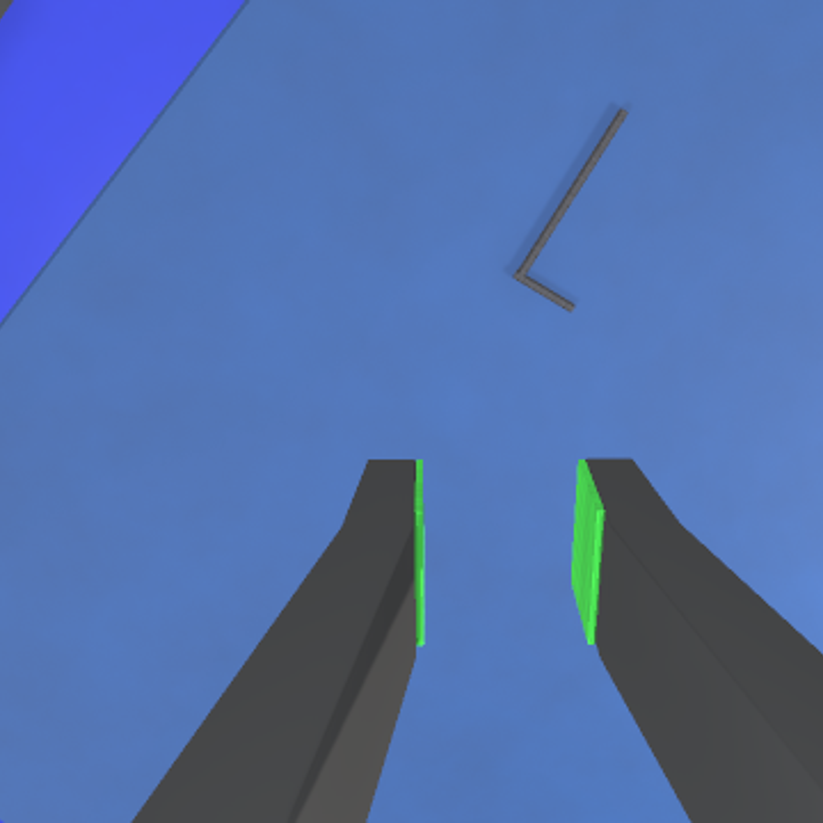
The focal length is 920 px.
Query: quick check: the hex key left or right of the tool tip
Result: right
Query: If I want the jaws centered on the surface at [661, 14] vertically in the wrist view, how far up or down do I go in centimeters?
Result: up by 7.9 cm
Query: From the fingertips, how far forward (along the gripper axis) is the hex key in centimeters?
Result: approximately 29.4 cm
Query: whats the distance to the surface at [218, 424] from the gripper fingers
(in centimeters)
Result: approximately 33.1 cm
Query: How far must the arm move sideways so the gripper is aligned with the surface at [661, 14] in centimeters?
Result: right by 8.8 cm
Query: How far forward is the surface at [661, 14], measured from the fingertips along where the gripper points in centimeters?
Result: approximately 29.9 cm
